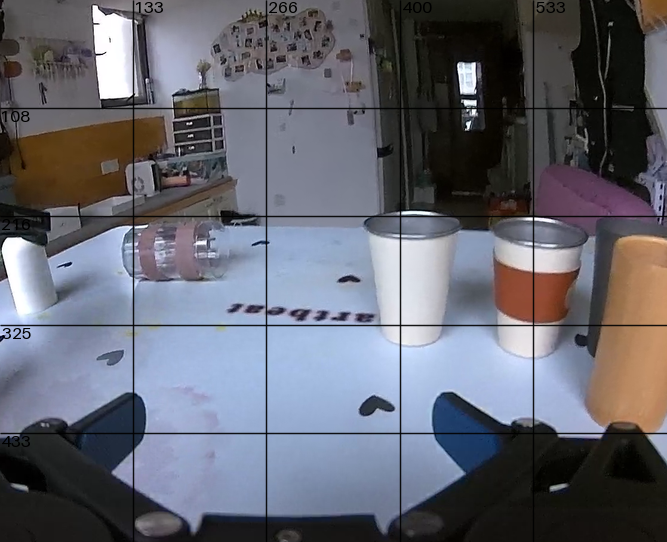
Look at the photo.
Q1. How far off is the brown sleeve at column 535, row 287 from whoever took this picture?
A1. Roughly 12.4 in

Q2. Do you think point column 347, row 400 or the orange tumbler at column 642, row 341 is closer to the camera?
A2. The orange tumbler at column 642, row 341

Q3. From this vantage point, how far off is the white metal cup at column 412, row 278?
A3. Roughly 13.9 in

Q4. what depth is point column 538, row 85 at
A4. Roughly 94.6 in

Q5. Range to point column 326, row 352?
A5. Roughly 14.9 in

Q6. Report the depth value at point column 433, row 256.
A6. Roughly 13.5 in

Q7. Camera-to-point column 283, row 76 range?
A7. Roughly 112.9 in

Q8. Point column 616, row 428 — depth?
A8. Roughly 2.9 in

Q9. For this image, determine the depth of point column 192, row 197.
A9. Roughly 105.8 in

